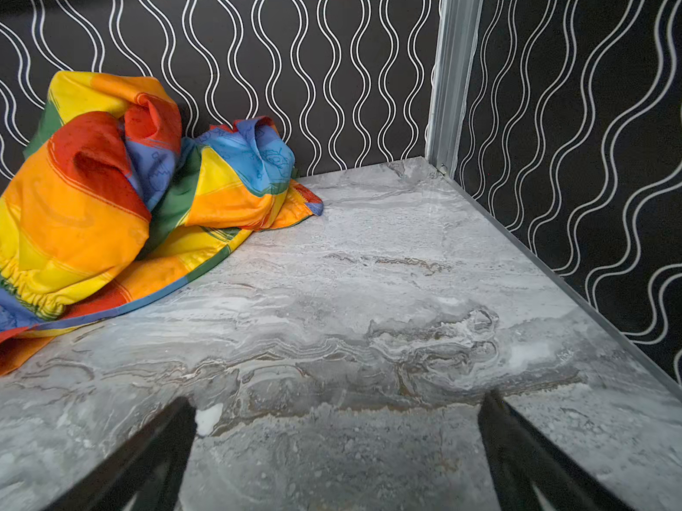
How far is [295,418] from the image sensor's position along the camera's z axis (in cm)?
19.2

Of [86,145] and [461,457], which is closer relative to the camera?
[461,457]

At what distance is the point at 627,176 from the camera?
0.24 meters

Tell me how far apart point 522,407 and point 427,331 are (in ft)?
0.24

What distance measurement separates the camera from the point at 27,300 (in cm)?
23.5

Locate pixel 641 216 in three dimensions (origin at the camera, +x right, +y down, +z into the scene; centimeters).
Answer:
(24.0, -2.9, 23.5)

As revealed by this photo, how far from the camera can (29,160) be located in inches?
9.35

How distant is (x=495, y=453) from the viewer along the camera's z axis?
0.10 meters

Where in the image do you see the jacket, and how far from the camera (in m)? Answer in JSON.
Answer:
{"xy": [107, 209], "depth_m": 0.229}

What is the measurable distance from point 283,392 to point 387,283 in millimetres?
125

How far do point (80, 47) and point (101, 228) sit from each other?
266 millimetres

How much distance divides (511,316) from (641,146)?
15.6cm

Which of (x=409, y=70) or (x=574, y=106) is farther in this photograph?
(x=409, y=70)

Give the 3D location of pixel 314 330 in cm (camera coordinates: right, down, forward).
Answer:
(-2.2, 5.7, 23.9)

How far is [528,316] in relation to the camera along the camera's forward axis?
236 mm

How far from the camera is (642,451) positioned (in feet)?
0.55

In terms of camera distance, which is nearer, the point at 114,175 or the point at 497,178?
the point at 114,175

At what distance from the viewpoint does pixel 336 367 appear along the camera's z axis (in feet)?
0.71
